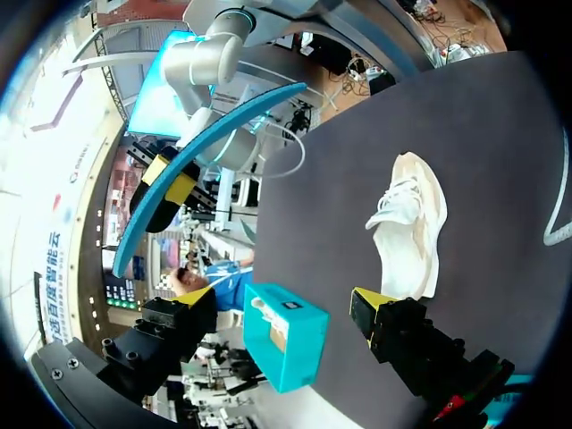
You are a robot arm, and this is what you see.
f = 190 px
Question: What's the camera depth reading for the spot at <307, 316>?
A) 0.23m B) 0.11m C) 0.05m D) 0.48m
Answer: D

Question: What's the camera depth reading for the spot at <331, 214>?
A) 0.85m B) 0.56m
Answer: B

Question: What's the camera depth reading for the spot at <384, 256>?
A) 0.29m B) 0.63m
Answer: A

